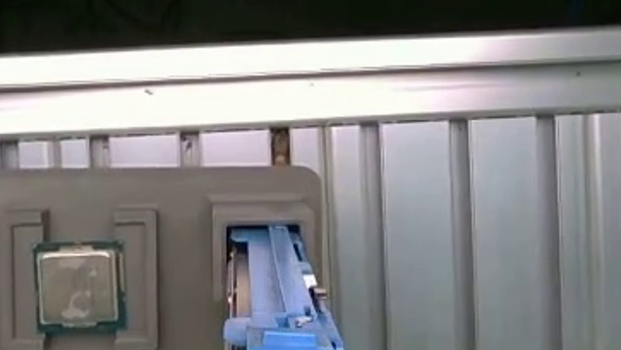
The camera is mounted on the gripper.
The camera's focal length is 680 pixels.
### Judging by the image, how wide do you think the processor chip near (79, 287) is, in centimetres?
3.6

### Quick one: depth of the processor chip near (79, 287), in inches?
11.1

